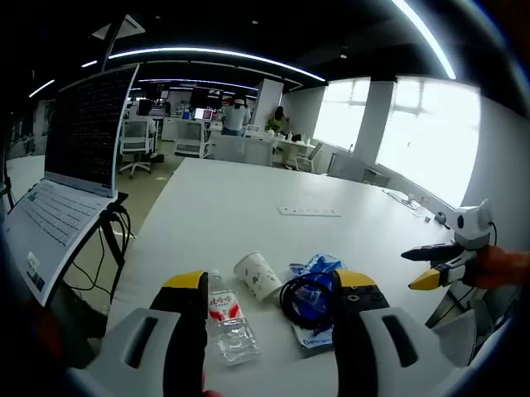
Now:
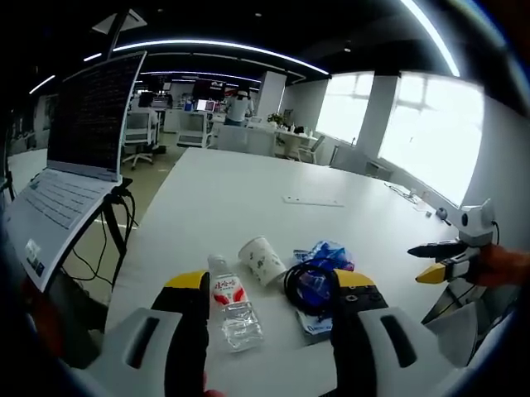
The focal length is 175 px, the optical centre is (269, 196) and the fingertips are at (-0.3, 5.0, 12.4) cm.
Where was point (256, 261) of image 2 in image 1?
[251, 277]
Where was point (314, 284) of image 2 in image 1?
[309, 298]
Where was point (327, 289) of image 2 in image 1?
[323, 302]
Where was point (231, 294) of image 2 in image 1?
[227, 310]
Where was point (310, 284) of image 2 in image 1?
[305, 298]
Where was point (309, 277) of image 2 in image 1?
[305, 291]
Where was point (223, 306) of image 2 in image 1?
[218, 322]
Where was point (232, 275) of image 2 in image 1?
[227, 292]
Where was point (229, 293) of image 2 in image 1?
[225, 309]
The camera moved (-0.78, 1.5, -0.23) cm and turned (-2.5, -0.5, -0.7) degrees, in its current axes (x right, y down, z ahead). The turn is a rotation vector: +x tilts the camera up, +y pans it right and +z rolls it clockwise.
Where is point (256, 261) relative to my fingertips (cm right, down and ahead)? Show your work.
In image 1: (251, 277)
Lens distortion: small
Without the rotation = (251, 277) rotated by (2.5, 0.5, 0.7) degrees = (252, 268)
Disparity in y = 268 - 261 = 7 px, too small to triangulate
Estimated depth ≈ 29.4 cm
Right of the camera ≈ -2.4 cm
Down from the camera ≈ 11.5 cm
Offset = (right, down, depth) - fingertips = (-2.4, 11.5, 29.4) - (-0.3, 5.0, 12.4) = (-2.1, 6.5, 17.0) cm
Would closing now pinch that exact spot? no
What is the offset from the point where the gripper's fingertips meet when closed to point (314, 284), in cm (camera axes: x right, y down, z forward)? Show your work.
In image 1: (309, 298)
Lens distortion: too large to triangulate
Estimated depth ≈ 29.2 cm
Right of the camera ≈ 8.3 cm
Down from the camera ≈ 16.4 cm
Offset = (right, down, depth) - fingertips = (8.3, 16.4, 29.2) - (-0.3, 5.0, 12.4) = (8.6, 11.4, 16.8) cm
Would closing now pinch that exact spot? no
